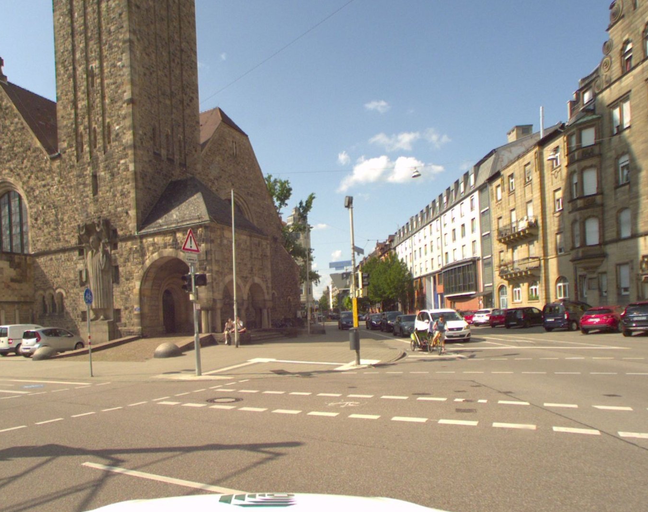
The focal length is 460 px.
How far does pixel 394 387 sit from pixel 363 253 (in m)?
8.05

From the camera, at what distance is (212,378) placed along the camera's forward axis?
508 inches

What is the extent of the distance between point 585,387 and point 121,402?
9.29 metres

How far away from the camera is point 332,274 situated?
17211mm

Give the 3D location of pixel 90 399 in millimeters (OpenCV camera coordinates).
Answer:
(-5099, 3046, 9150)

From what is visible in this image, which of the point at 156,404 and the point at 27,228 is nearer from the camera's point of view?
the point at 156,404

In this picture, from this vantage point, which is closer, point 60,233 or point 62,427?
point 62,427

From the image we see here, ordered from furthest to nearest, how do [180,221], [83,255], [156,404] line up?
[83,255] → [180,221] → [156,404]

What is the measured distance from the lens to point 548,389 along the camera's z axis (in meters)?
9.63

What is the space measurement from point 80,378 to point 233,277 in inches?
549

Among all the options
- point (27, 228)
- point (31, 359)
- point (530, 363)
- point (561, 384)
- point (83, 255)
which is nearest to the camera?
point (561, 384)

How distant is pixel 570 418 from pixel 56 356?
875 inches

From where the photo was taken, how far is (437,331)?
19.2 metres

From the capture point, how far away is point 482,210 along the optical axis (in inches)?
2363

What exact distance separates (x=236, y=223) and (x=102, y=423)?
73.0ft

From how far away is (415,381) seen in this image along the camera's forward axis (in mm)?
11189

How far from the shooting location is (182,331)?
29.8 metres

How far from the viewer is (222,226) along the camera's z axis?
26234 mm

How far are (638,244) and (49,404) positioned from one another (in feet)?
119

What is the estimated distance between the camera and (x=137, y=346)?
76.6 feet

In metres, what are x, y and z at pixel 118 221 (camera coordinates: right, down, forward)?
(-12.90, -2.17, 27.75)

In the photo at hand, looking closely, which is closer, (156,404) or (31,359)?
(156,404)

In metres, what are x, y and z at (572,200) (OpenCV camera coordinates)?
(18.29, -3.84, 39.36)
